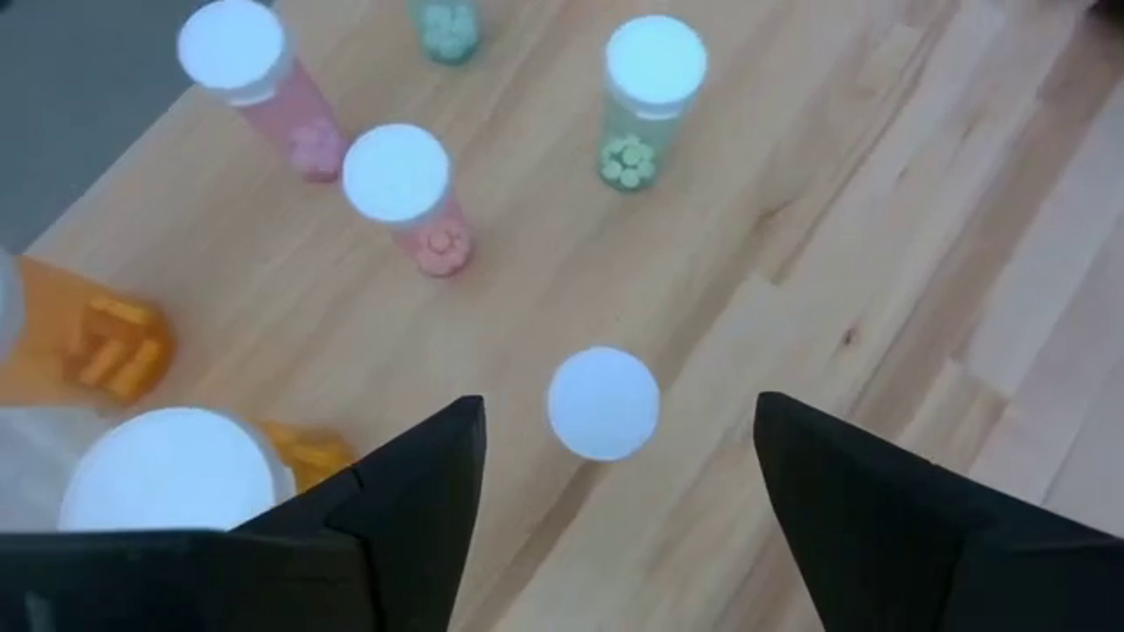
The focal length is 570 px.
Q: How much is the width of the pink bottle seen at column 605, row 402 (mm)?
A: I'd say 26 millimeters.
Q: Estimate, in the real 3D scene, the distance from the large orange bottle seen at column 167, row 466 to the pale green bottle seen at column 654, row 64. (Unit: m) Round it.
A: My estimate is 0.15 meters.
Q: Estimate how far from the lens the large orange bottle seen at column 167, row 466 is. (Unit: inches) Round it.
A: The depth is 5 inches.
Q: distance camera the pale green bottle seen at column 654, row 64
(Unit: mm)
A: Roughly 147 millimeters from the viewpoint.
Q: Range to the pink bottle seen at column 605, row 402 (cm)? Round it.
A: Maybe 13 centimeters.
